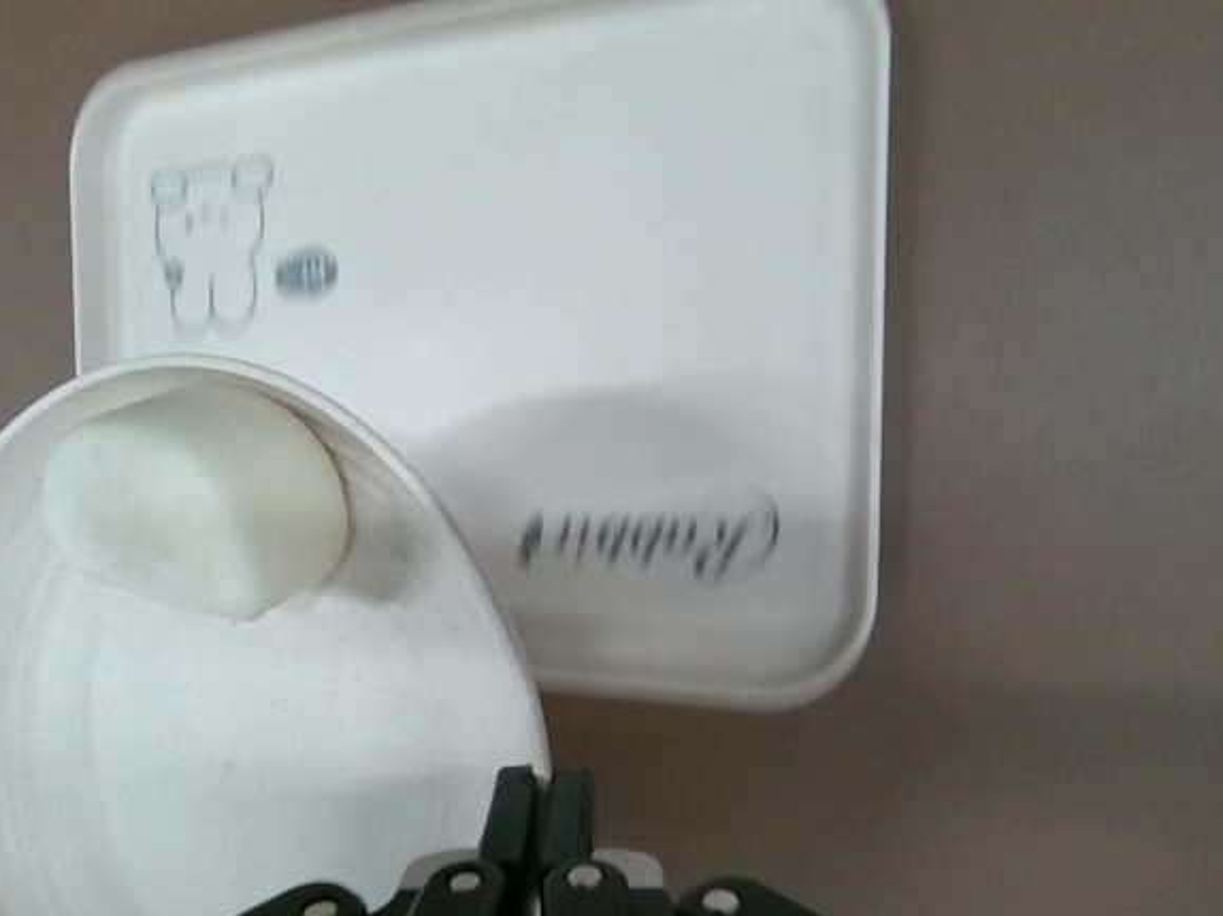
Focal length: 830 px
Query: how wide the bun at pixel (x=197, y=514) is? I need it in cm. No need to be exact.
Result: roughly 6 cm
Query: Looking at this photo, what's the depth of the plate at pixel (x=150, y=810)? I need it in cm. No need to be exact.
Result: About 21 cm from the camera.
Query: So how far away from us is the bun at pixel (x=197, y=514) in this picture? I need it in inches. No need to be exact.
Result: 6 in, roughly.
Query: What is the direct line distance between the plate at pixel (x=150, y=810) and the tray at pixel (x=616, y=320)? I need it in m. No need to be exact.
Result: My estimate is 0.19 m.
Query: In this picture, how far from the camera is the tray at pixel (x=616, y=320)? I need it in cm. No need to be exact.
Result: Somewhere near 26 cm.
